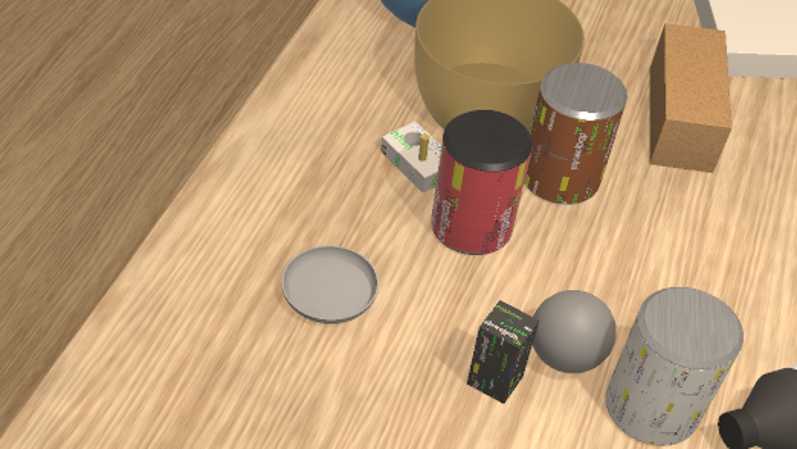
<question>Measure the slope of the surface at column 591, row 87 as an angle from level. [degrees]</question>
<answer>0</answer>
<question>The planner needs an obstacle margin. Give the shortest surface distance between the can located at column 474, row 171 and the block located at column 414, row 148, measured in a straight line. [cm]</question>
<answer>2.2</answer>
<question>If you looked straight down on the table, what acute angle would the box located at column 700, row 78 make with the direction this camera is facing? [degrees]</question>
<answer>4</answer>
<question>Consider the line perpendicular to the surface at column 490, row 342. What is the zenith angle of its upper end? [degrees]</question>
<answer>89</answer>
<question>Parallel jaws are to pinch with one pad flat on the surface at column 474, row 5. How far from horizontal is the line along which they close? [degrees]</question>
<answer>3</answer>
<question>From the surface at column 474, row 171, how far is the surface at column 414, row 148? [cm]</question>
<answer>14.6</answer>
